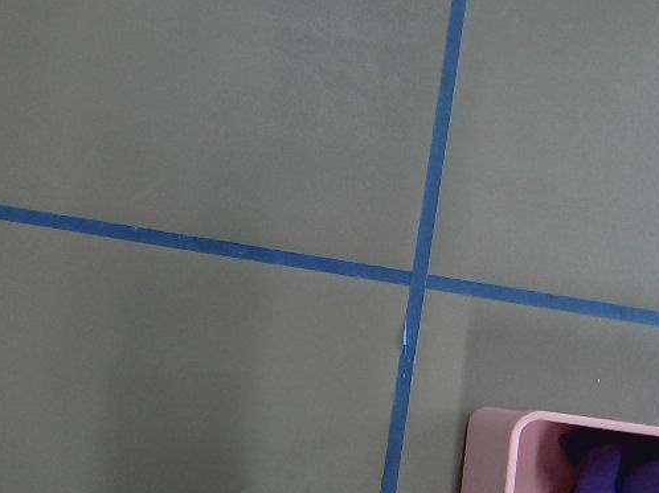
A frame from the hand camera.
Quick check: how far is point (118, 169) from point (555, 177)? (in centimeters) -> 29.5 cm
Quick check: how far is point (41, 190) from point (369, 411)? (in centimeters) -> 26.1 cm
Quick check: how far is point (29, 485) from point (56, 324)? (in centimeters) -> 10.3 cm
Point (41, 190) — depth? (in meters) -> 0.401 m
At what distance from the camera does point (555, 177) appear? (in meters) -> 0.424 m
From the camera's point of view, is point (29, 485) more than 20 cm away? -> yes
